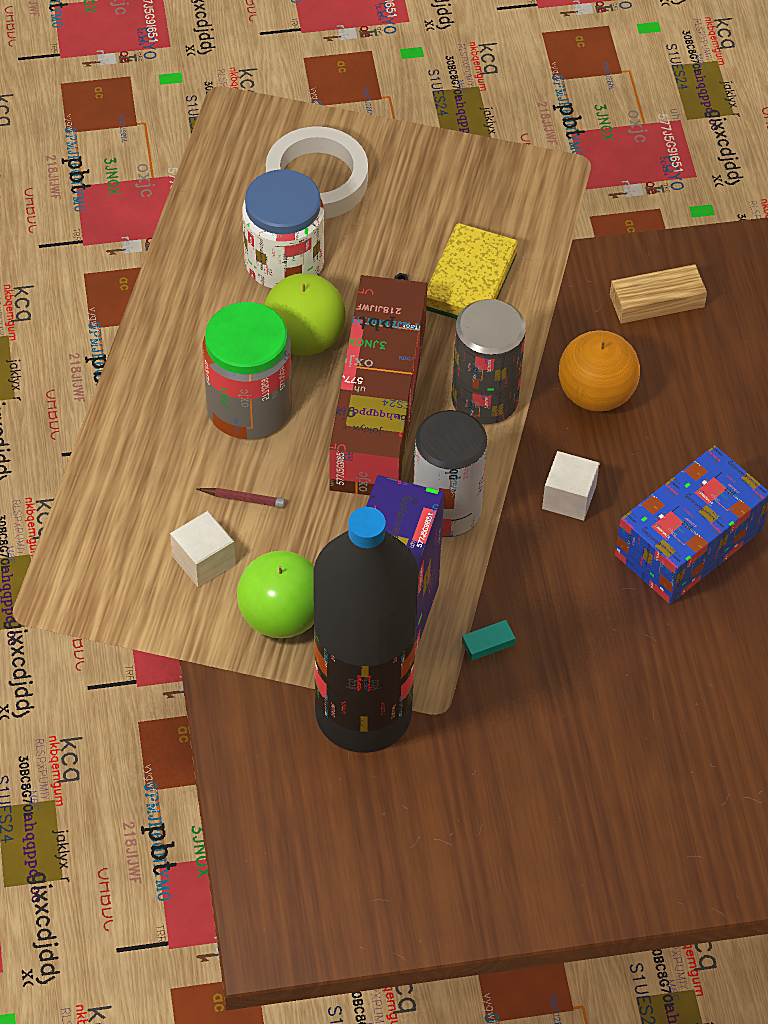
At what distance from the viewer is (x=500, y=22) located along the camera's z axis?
3.811 metres

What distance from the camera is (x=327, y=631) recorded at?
87.16 inches

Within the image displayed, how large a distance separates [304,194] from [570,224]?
0.295 m

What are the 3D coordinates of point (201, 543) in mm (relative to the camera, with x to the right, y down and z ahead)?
(-169, 29, 2434)

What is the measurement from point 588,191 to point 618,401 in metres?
1.148

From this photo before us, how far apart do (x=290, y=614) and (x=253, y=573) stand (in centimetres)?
5.1

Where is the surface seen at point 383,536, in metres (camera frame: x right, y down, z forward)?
(0.000, 0.020, 2.135)

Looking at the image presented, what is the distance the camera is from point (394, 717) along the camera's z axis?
7.640 feet

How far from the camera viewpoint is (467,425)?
7.924ft

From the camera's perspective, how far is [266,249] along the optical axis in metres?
2.599

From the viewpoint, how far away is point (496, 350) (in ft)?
8.088

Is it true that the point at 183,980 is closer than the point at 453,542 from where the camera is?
No

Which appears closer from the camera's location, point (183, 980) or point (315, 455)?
point (315, 455)

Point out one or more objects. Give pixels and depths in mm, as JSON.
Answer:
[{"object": "block", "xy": [570, 485], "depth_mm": 2478}]

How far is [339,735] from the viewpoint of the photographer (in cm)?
234.9

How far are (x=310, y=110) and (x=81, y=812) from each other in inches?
34.81

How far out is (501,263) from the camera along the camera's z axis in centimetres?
264.6

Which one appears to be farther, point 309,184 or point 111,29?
point 111,29
